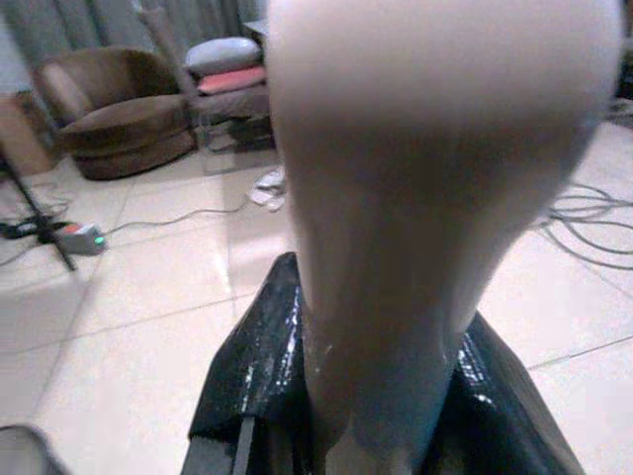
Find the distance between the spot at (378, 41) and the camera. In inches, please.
1.8 inches
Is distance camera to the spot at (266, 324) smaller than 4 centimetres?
no
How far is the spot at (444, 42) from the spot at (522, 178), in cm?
1.9 centimetres
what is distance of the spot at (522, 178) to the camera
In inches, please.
2.0 inches
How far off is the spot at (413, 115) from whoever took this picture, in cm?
4.6 centimetres
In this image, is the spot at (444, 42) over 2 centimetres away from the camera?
yes
